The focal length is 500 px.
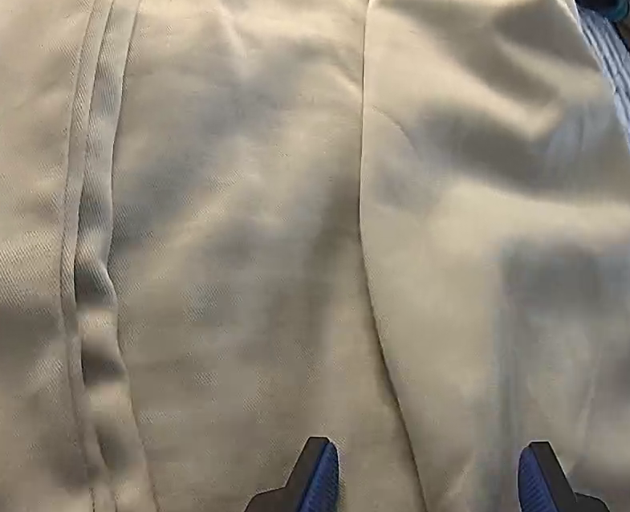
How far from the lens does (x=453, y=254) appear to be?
0.159 metres

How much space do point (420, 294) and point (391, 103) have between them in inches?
3.24

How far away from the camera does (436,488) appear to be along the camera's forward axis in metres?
0.127

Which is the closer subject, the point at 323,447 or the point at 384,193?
the point at 323,447

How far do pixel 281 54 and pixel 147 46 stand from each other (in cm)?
5.2

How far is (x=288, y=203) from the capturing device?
16.0cm

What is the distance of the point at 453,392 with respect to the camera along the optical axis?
13.5cm

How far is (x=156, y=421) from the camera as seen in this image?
118mm

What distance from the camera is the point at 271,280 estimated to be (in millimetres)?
149

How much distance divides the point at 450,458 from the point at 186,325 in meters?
0.084

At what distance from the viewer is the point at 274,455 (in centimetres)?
12.7

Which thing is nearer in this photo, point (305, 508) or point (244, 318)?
point (305, 508)

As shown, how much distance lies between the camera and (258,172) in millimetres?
157

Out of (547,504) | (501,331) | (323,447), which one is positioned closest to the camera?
(547,504)

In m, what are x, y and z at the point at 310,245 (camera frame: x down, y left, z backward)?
(-0.004, 0.001, -0.160)

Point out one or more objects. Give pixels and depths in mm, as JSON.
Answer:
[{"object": "large cream jacket", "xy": [230, 206], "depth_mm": 149}]

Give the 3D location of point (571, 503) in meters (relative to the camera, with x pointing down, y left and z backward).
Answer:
(0.049, -0.050, -0.079)

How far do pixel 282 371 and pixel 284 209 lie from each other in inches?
2.02
